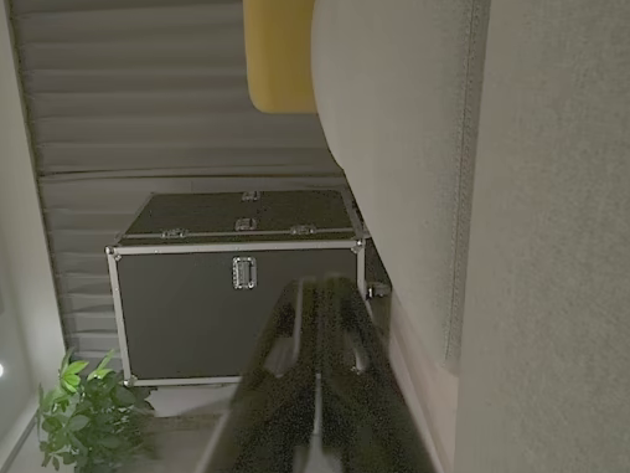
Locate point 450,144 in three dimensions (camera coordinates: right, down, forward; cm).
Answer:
(13.1, -8.9, 59.2)

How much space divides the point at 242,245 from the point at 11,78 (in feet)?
6.124

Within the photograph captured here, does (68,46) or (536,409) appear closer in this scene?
(536,409)

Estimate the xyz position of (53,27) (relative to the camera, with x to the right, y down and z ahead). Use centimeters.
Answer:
(-148.7, -118.7, 348.0)

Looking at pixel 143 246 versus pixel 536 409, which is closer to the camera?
pixel 536 409

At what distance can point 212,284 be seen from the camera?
9.182 feet

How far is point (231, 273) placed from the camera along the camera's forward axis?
9.132 ft

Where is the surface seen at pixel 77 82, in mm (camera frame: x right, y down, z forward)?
(-1389, -899, 3576)

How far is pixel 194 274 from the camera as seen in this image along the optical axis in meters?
2.779

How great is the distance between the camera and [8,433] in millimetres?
3901

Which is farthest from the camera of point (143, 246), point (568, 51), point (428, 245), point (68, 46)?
point (68, 46)

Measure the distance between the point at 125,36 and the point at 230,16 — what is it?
1.991 ft

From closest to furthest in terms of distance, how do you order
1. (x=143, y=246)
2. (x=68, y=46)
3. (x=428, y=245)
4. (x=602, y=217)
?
(x=602, y=217) → (x=428, y=245) → (x=143, y=246) → (x=68, y=46)

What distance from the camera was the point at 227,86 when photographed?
3.584 m

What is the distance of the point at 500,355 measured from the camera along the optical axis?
32.9 centimetres

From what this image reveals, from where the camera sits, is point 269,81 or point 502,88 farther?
point 269,81

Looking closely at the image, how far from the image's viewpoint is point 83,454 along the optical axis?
3283mm

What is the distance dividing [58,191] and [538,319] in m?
3.906

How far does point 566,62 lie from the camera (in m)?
0.252

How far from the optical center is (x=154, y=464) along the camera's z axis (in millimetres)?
3540

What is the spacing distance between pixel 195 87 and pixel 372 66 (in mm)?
2891

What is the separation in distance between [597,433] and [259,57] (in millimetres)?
2685

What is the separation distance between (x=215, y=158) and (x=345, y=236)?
1.262 meters
